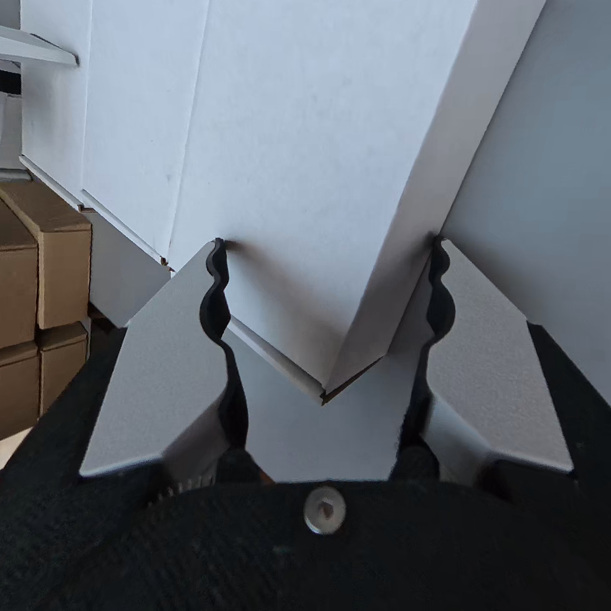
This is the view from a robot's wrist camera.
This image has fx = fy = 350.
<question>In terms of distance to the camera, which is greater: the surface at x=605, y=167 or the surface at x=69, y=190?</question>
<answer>surface at x=69, y=190</answer>
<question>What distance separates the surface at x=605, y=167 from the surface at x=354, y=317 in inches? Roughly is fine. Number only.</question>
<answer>4</answer>
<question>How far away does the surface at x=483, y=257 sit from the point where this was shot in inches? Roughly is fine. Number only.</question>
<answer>5</answer>
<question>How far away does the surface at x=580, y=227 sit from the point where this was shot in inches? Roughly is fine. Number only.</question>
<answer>4</answer>
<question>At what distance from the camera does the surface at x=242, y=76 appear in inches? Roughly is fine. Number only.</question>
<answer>5</answer>
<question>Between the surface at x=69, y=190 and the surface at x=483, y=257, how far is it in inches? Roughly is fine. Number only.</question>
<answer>10</answer>
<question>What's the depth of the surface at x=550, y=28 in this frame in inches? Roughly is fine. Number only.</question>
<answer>4</answer>
